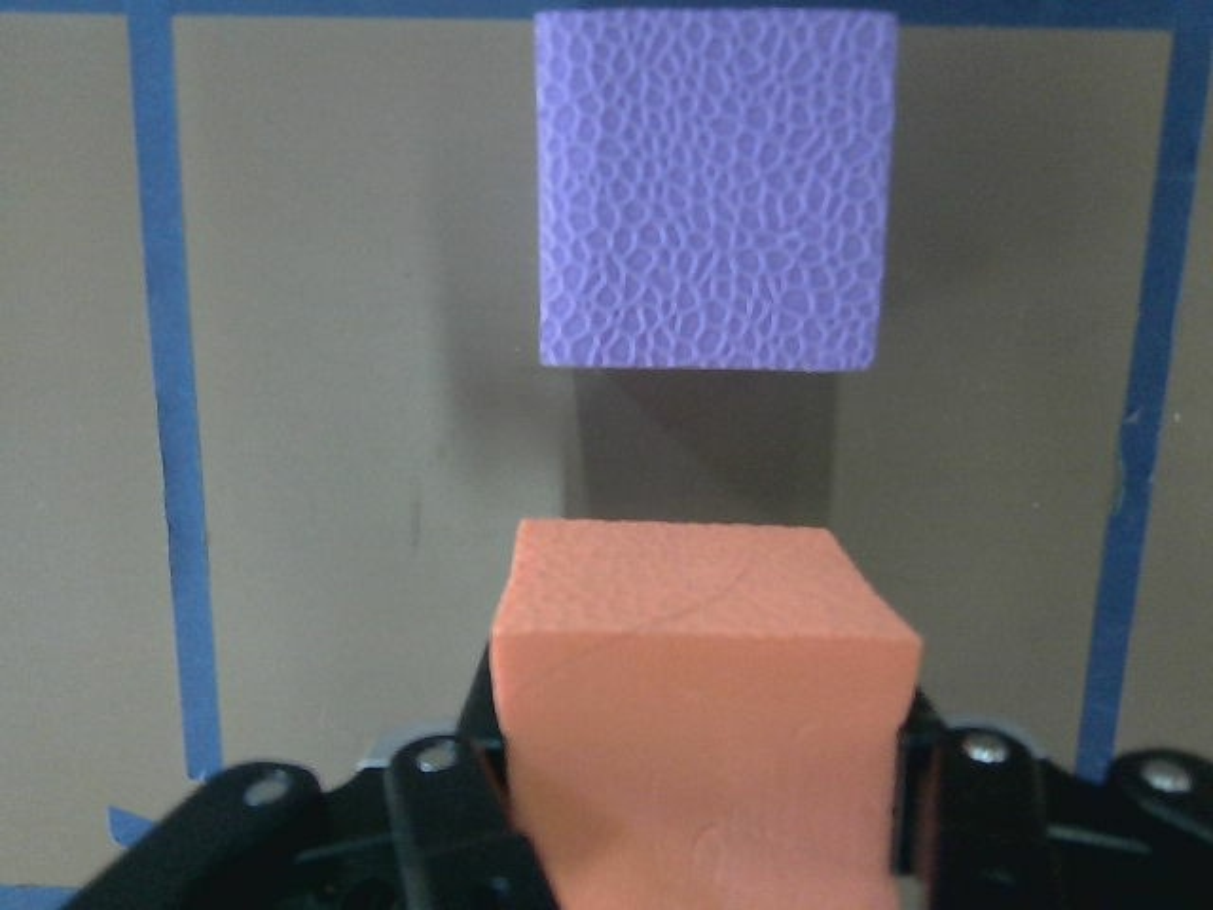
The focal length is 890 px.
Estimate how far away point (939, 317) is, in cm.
21.3
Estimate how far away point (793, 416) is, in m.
0.219
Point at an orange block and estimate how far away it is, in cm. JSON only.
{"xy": [702, 704], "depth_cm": 12.2}
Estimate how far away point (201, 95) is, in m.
0.203
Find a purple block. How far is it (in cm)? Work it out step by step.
Location: (715, 190)
Edge pixels: (540, 186), (888, 192)
Apparent span = sqrt((888 - 540)^2 + (192 - 186)^2) = 348 px
Physical span ≈ 5.7 cm
Depth = focal length * physical span / apparent span = 890 * 5.7 / 348 = 14.6 cm
